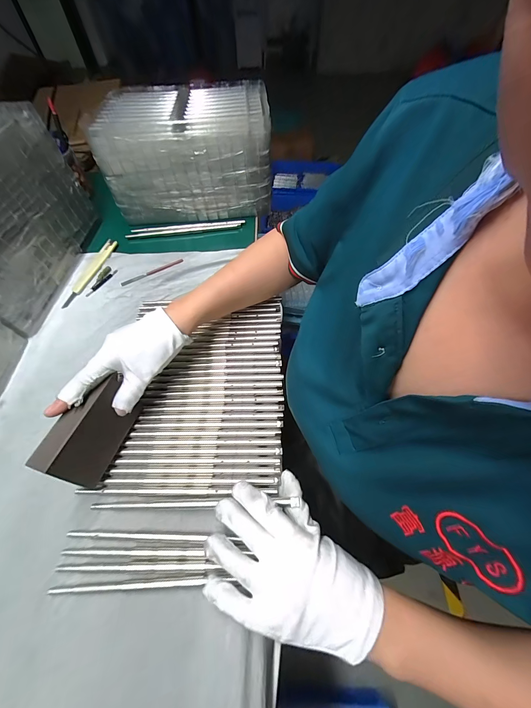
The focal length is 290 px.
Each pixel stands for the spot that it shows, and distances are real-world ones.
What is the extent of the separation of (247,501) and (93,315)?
0.353 meters

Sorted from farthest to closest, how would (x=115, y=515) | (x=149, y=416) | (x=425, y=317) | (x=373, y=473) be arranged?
(x=149, y=416), (x=115, y=515), (x=373, y=473), (x=425, y=317)

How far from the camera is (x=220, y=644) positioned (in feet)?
0.835

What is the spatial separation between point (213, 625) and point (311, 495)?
0.530ft

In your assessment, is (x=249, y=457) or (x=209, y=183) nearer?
(x=249, y=457)

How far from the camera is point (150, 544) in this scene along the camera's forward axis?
0.285m

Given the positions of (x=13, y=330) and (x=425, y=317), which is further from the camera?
(x=13, y=330)

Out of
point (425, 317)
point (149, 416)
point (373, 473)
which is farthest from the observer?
point (149, 416)

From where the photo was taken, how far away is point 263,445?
12.92 inches

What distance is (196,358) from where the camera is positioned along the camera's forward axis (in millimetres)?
384

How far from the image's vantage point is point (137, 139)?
0.413m

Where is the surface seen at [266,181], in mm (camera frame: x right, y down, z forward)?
(2, -300, 485)

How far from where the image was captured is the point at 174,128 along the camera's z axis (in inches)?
16.30

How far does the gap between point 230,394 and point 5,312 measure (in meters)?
0.317

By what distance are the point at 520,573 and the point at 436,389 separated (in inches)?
4.13

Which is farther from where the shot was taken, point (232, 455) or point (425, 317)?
point (232, 455)

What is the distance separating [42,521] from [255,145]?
55.9 centimetres

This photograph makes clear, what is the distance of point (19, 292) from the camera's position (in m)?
0.385

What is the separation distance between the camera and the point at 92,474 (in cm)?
28.4

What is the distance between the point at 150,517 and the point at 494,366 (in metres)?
0.322

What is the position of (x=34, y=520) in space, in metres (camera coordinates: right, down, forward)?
(-0.238, 0.170, 0.299)

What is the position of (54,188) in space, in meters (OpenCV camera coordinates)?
(-0.320, -0.252, 0.421)

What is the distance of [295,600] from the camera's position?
0.228m
